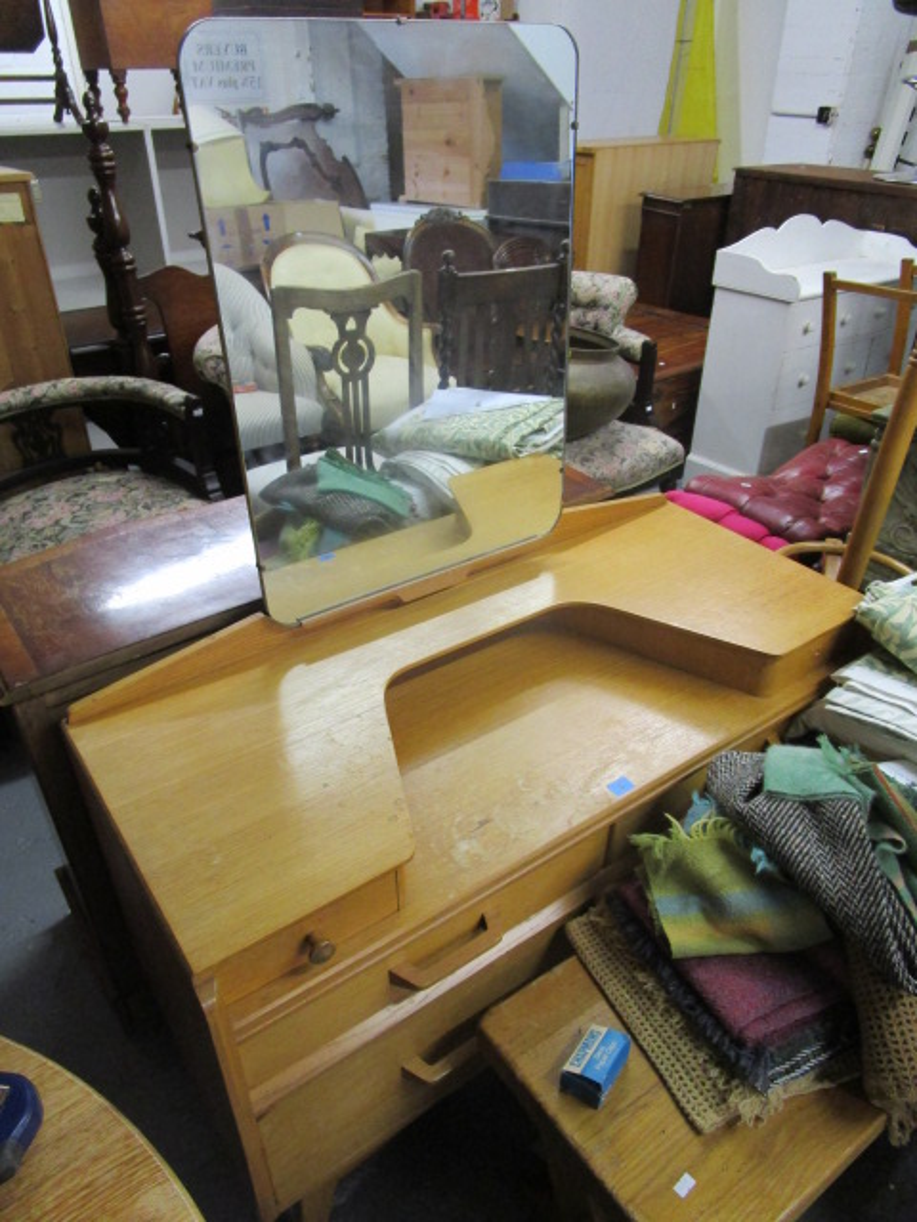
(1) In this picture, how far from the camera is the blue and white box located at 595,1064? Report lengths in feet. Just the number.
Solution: 4.3
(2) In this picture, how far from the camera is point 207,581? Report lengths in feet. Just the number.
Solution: 5.0
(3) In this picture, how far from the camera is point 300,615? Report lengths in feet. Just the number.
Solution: 4.8
